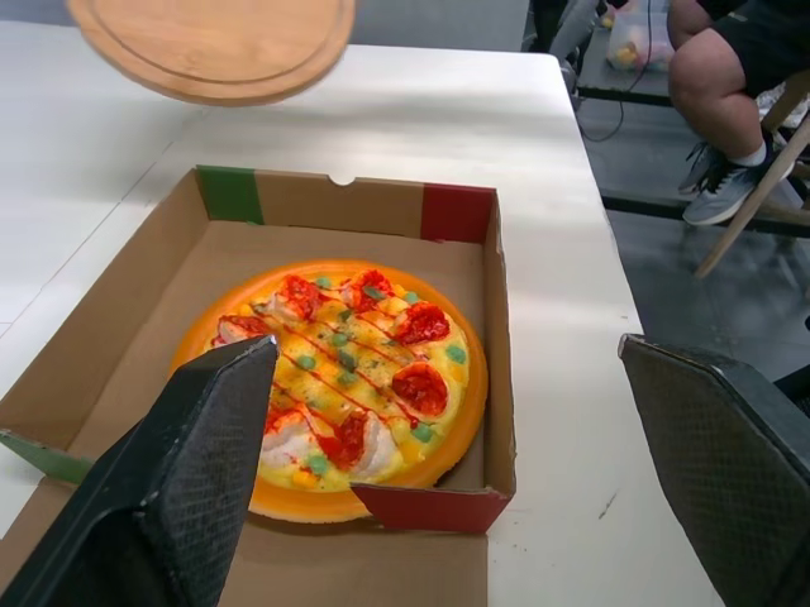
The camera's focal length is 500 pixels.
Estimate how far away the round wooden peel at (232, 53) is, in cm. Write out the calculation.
True size ≈ 15.0 cm
Opposite edges: (100, 53), (341, 53)
Apparent size = 341 - 100 = 241 px
Distance from the camera = focal length * true size / apparent size = 500 * 15.0 / 241 = 31.1 cm
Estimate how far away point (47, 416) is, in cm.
22.7
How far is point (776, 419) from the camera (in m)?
0.064
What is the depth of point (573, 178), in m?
0.429
